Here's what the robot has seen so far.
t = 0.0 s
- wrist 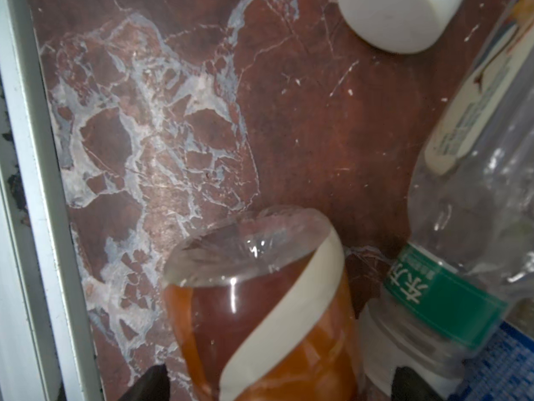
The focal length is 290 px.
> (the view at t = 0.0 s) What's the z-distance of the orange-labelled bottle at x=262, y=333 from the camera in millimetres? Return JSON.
{"answer_mm": 71}
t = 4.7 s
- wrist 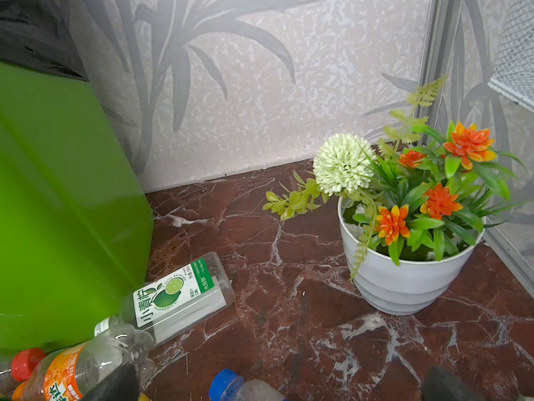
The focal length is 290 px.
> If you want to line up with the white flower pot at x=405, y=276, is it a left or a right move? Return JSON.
{"answer": "right"}
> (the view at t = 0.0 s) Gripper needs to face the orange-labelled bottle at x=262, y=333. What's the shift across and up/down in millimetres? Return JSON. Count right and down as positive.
{"right_mm": -2, "down_mm": -31}
